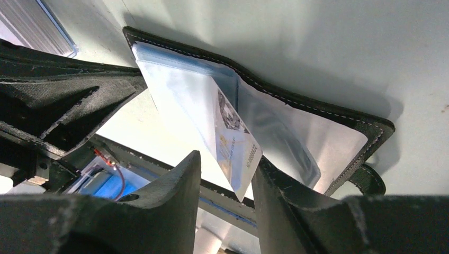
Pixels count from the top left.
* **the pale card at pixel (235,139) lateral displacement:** right 0.2in
